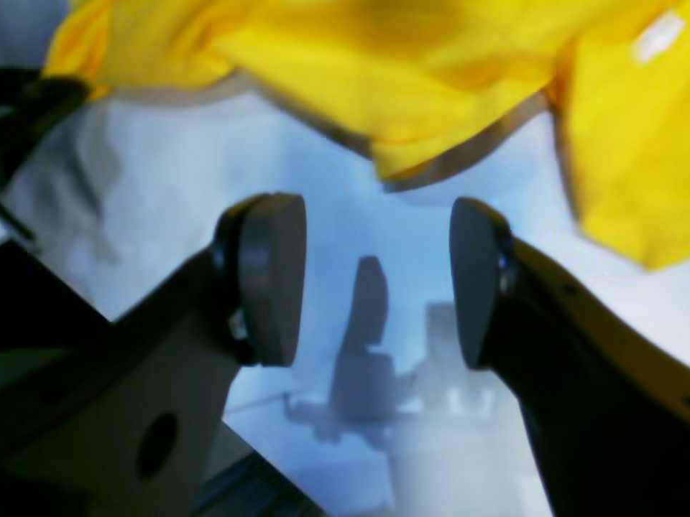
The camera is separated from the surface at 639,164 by 150 mm.
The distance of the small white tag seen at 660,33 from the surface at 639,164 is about 51 mm.
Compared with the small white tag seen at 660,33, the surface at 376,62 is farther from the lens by 49 mm.
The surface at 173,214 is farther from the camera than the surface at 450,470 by 79 mm.
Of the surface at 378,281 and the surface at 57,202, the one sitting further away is the surface at 57,202.
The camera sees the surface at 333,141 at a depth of 216 mm.
